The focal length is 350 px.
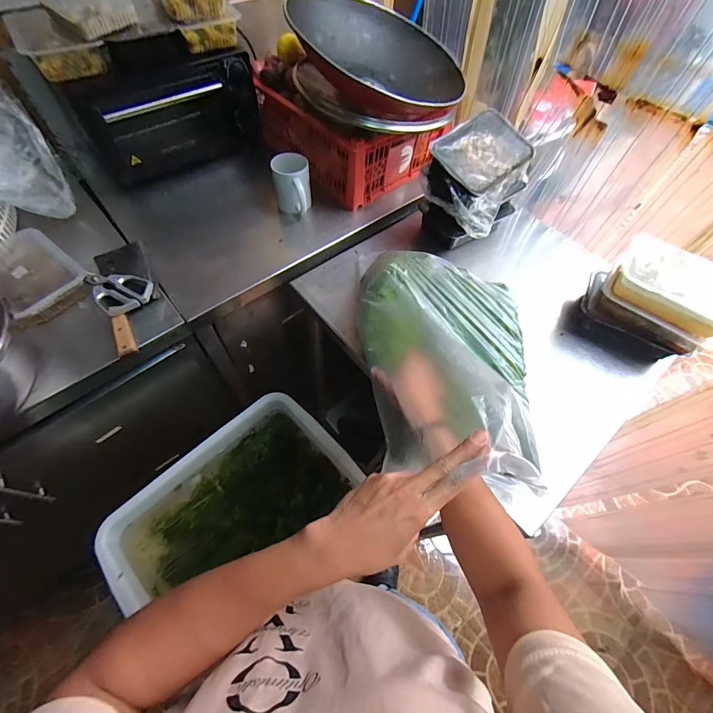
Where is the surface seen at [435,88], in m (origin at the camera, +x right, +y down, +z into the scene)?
(0.176, -0.594, 0.766)

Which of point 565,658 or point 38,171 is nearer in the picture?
point 565,658

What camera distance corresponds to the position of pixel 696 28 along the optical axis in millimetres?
468

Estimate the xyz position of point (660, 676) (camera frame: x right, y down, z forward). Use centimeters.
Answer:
(90.3, 95.0, 102.6)

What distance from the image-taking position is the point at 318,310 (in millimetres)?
680

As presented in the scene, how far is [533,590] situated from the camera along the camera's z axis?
30.0 cm

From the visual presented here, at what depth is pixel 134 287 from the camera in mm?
670

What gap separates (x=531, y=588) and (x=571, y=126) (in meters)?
0.765

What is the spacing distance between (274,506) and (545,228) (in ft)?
3.015

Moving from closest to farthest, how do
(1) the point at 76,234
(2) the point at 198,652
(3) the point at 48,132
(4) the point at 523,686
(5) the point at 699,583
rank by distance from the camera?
(4) the point at 523,686 < (2) the point at 198,652 < (1) the point at 76,234 < (3) the point at 48,132 < (5) the point at 699,583

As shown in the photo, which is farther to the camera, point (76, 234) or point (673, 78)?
point (76, 234)

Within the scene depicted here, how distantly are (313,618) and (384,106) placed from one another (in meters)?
0.943

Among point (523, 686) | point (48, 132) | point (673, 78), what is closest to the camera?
point (523, 686)

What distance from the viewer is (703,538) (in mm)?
1023

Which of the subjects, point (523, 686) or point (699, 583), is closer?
point (523, 686)

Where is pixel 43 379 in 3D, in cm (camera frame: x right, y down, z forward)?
(-52.5, 3.8, 57.9)

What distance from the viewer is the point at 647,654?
1058 mm

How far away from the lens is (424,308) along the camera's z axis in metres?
0.555

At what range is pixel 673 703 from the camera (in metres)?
0.988

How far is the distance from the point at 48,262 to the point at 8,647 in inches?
47.32

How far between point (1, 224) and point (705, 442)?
4.644 feet

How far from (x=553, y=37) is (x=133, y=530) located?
1247 mm

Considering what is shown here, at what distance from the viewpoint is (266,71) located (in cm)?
79.2
